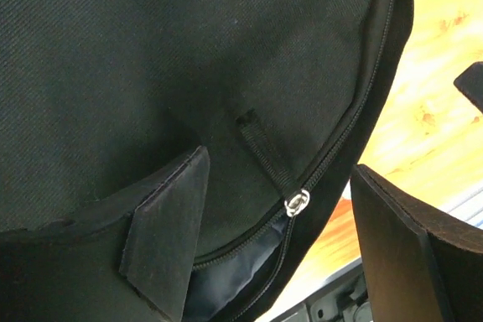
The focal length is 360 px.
Query: from the fingertips, is the silver zipper slider located at (297, 203) under 50 millimeters away
Result: Yes.
